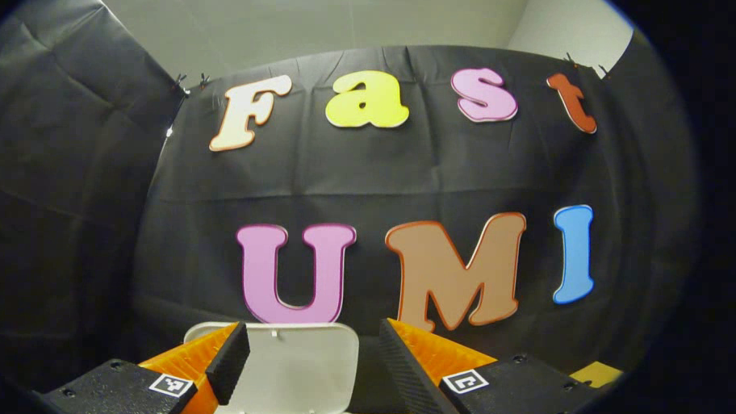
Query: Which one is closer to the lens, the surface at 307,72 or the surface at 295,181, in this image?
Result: the surface at 295,181
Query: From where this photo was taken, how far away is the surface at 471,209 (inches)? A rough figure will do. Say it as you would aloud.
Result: twenty-one inches
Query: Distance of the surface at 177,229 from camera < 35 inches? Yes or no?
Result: yes
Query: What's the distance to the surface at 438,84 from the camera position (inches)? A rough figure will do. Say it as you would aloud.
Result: twenty-five inches
